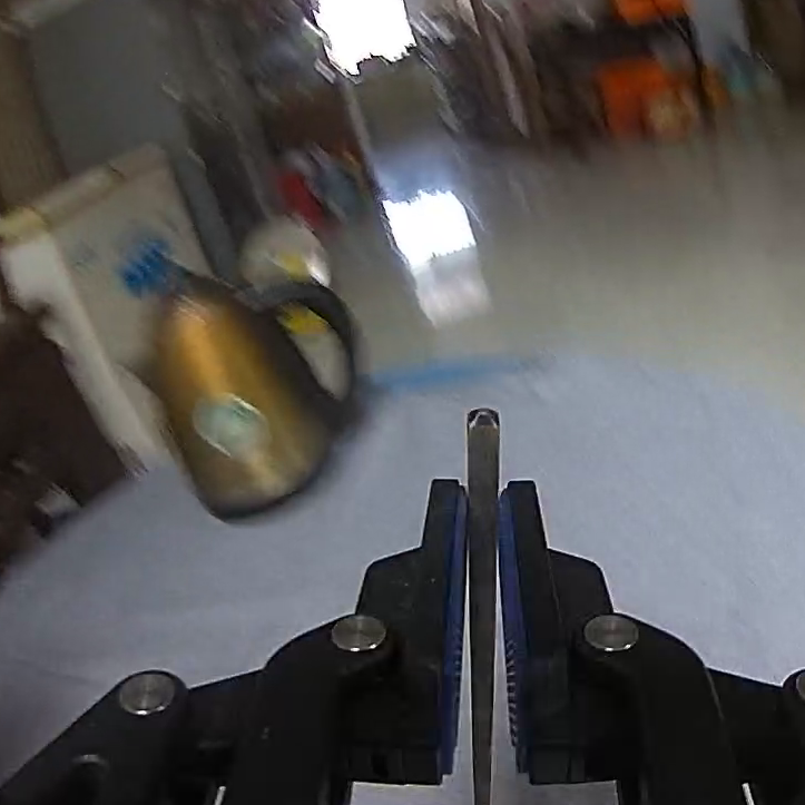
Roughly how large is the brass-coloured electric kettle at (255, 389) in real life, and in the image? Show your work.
Physical size ≈ 20.6 cm
Edges: (248, 512), (262, 289)
Apparent size = √((262 - 248)² + (512 - 289)²) = 223 px
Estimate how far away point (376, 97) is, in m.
4.707
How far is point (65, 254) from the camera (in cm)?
155.1
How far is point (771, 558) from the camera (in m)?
0.412
